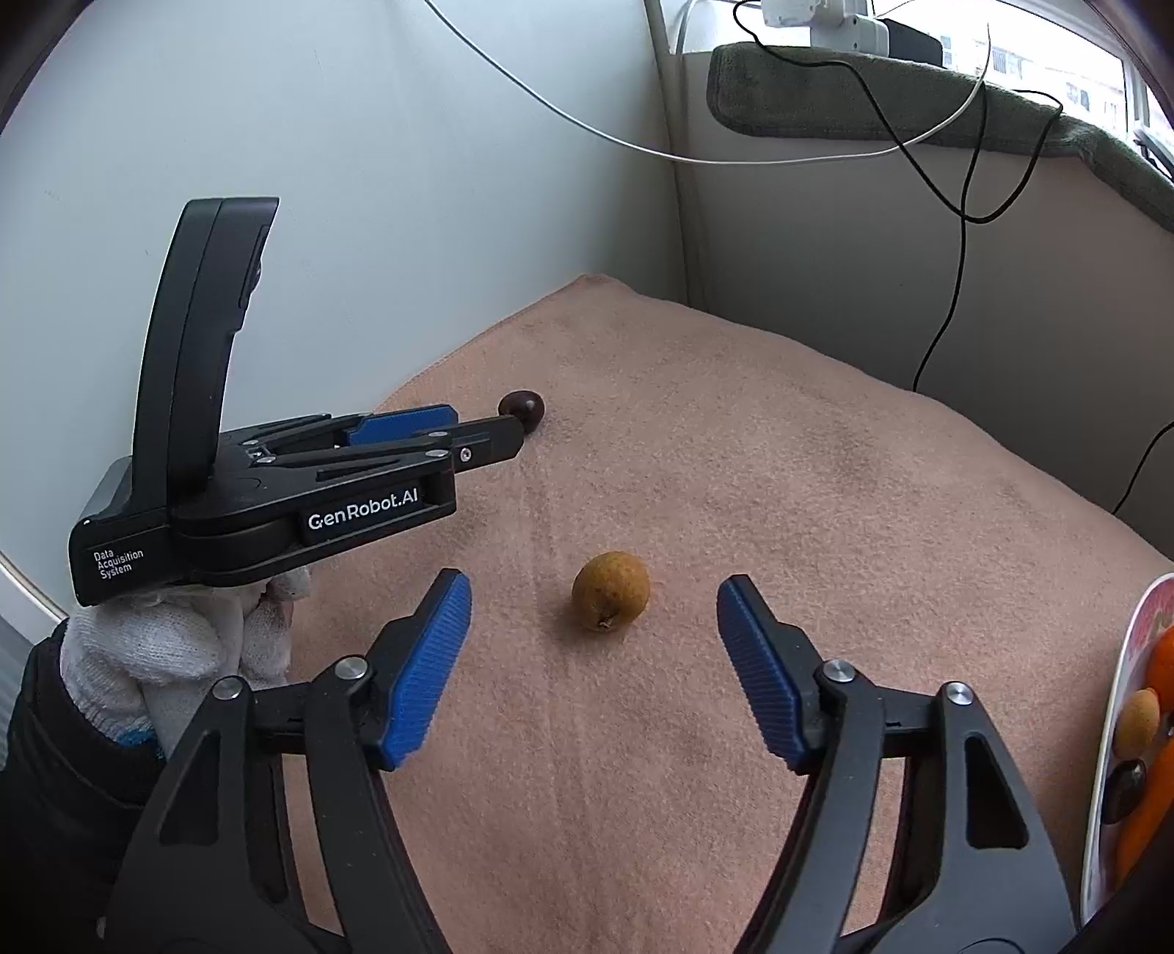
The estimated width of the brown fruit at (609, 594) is 28 mm.
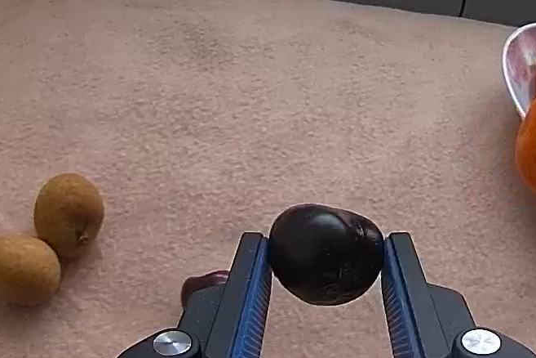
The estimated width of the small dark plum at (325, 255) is 26 mm.
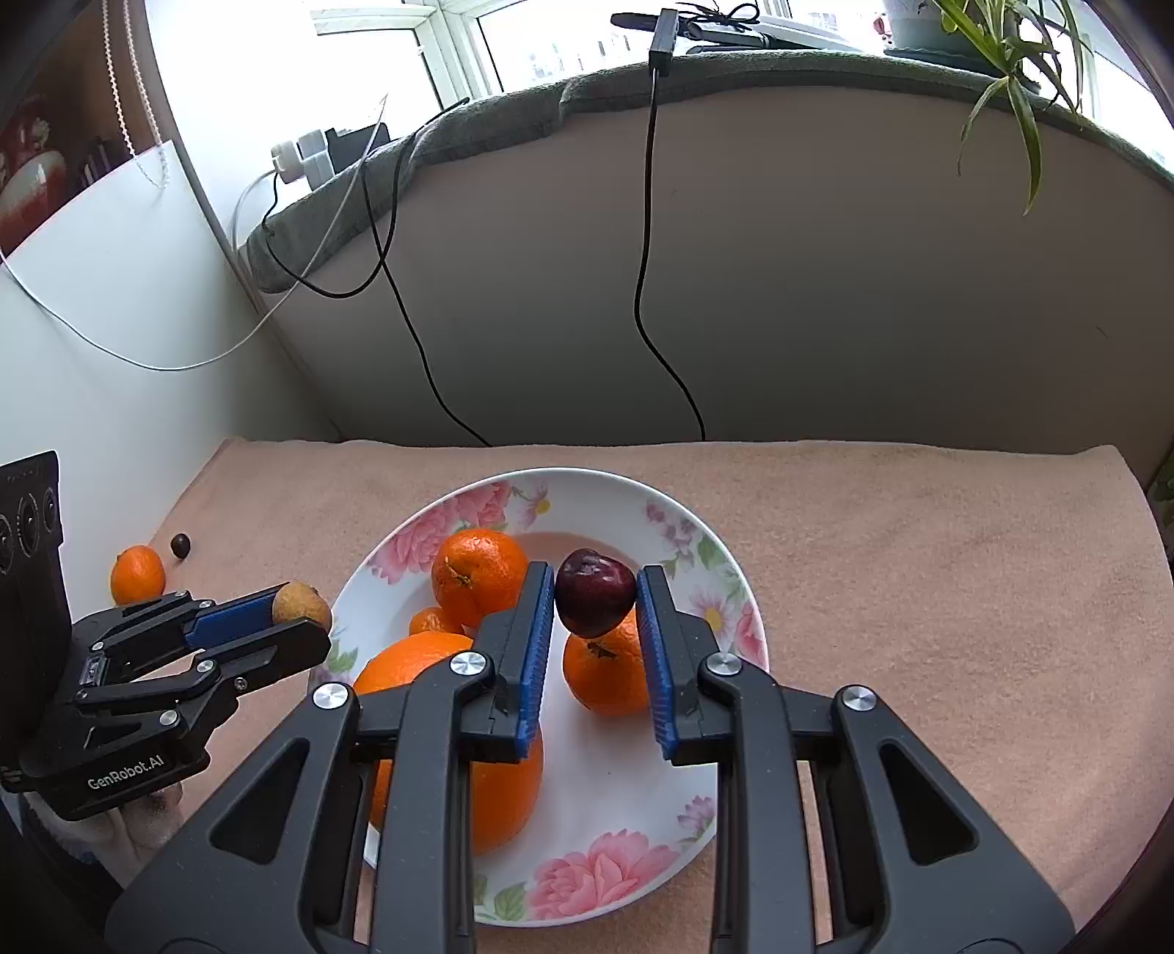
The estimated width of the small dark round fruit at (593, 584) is 21 mm.
